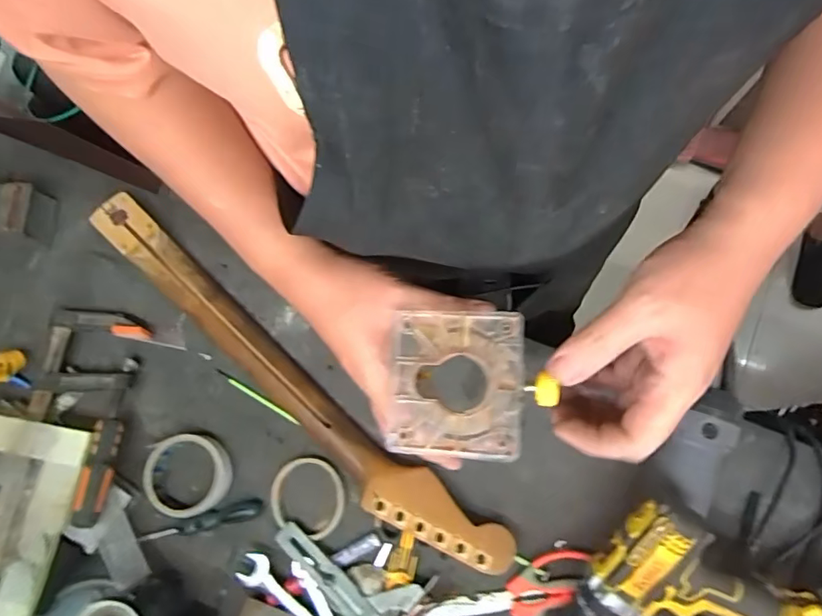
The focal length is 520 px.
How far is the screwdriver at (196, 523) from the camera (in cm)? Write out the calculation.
Opposite edges: (141, 542), (263, 504)
Real size across the view: about 14.4 cm
Apparent size = sqrt((263 - 141)^2 + (542 - 504)^2) = 128 px
Distance from the camera = focal length * real size / apparent size = 520 * 14.4 / 128 = 58.5 cm
